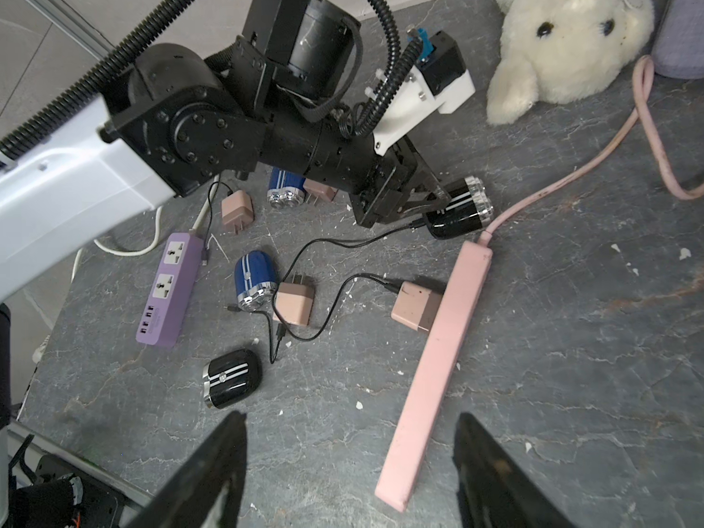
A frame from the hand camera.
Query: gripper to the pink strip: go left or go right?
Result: right
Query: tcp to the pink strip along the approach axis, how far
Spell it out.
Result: two hundred two millimetres
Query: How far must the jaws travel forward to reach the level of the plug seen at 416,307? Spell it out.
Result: two hundred one millimetres
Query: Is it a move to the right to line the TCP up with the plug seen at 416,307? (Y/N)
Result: Y
